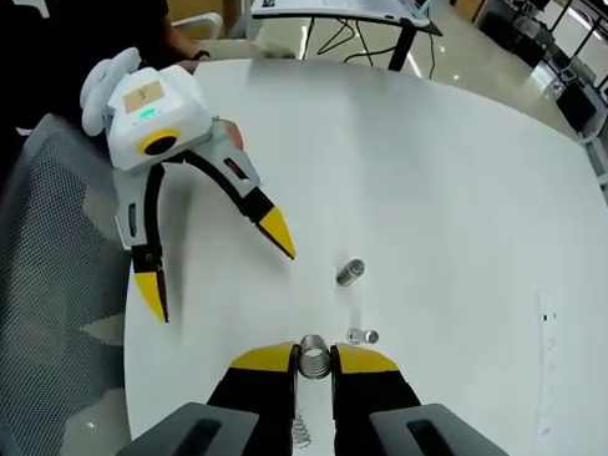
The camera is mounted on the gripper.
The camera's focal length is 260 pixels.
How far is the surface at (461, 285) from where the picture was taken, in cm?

The range from the camera to the surface at (461, 285) is 28.2 cm.

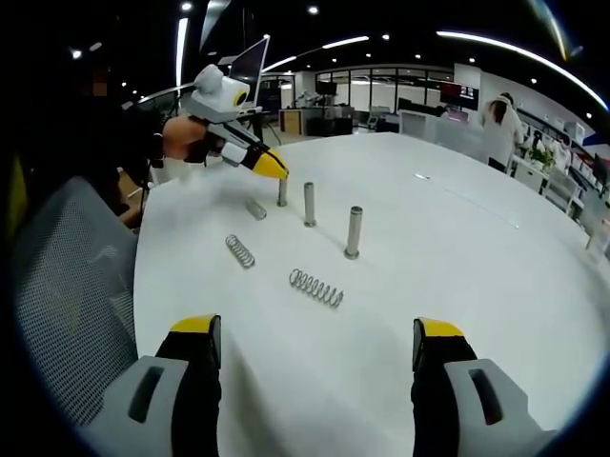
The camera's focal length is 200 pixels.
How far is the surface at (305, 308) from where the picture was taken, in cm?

The range from the camera to the surface at (305, 308) is 16.7 cm.

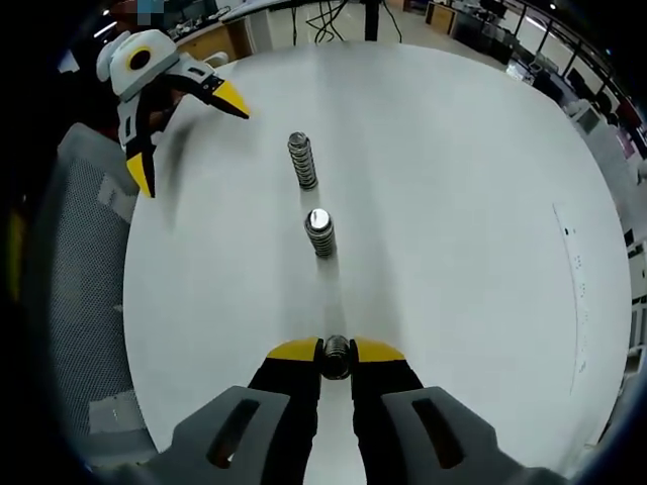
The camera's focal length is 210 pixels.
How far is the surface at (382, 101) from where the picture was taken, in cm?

The range from the camera to the surface at (382, 101) is 22.3 cm.

